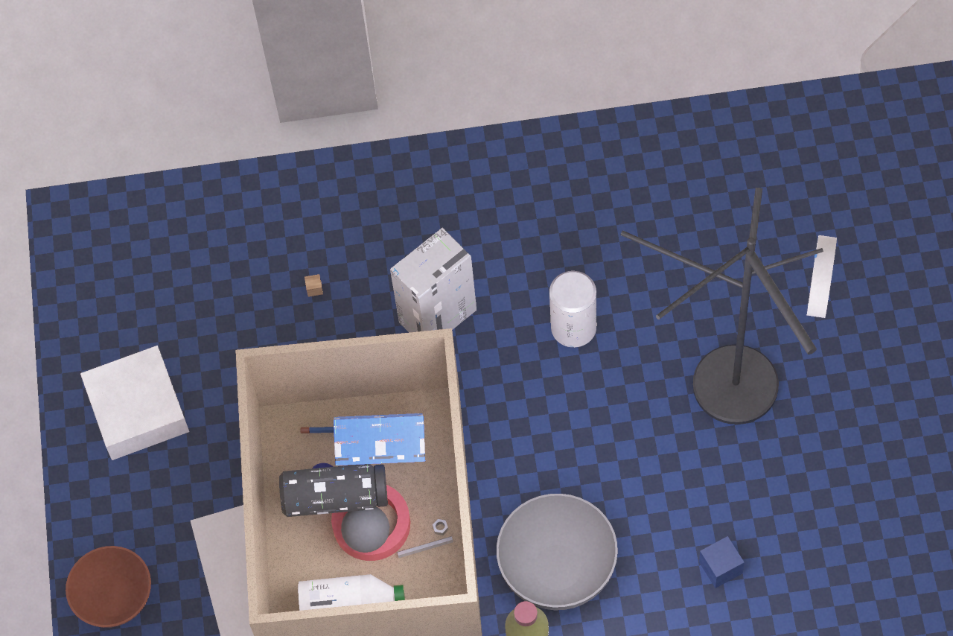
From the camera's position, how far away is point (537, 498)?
11.349 ft

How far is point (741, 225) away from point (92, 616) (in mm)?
1100

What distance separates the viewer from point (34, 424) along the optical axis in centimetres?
465.7

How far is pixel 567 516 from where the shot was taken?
349.0 cm

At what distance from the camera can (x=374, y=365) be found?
11.574ft

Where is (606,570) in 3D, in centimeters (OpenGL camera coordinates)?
(17.8, -34.6, -344.9)

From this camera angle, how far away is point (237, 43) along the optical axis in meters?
5.00

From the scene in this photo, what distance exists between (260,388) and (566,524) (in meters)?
0.48

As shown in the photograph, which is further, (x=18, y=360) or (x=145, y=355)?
(x=18, y=360)

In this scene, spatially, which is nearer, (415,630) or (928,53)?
(415,630)

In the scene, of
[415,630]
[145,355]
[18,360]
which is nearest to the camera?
[415,630]

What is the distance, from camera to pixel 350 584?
3421 mm

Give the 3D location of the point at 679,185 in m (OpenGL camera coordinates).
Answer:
(0.302, 0.197, -3.748)

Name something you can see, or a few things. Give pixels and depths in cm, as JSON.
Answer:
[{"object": "box", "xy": [134, 403], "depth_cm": 357.7}, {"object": "nut", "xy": [443, 530], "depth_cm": 350.8}]

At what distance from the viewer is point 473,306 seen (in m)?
3.65

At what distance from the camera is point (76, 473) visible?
3.59m

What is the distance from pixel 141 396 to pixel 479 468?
0.49 m

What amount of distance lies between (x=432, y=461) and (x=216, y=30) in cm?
171.1
